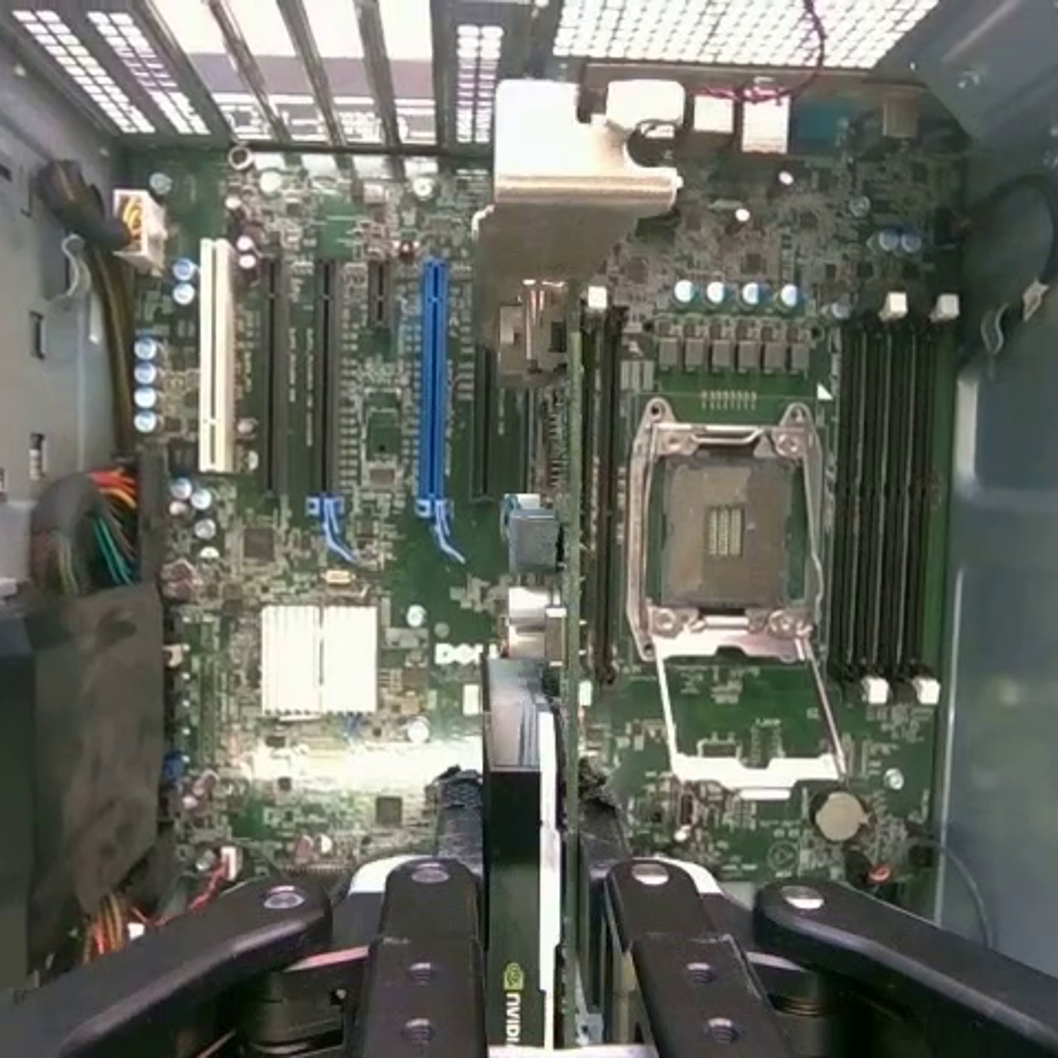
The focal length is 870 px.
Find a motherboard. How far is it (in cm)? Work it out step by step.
Position in the image: (353, 452)
Edges: (164, 500), (944, 500)
Span in pixels = 944 - 164 = 780 px
Real span: about 30.6 cm
Depth = focal length * real span / span in pixels = 870 * 30.6 / 780 = 34.1 cm
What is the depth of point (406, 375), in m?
0.336
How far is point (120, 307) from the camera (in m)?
0.323
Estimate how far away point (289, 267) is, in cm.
33.2
